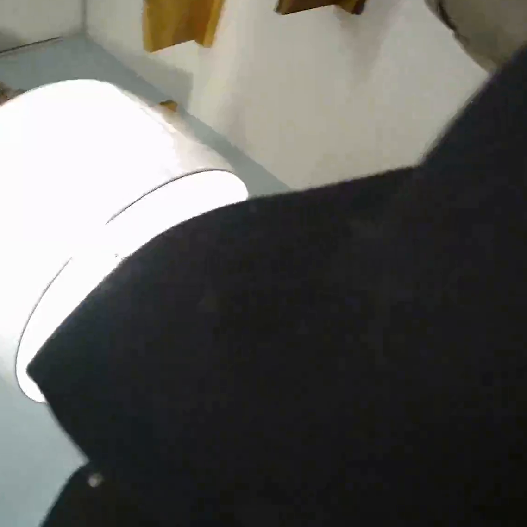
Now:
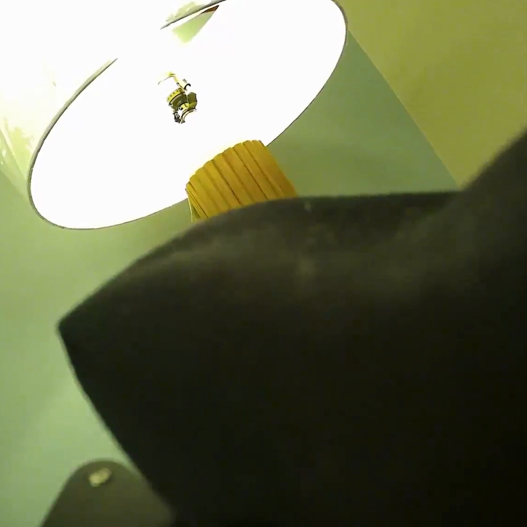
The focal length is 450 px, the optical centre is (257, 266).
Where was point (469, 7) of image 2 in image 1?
[353, 124]
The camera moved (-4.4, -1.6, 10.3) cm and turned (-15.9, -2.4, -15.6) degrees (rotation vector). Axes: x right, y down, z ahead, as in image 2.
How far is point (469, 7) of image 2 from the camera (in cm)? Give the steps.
Match in image 1: (353, 124)
Lens distortion: too large to triangulate
Depth by eye ≈ 101.8 cm
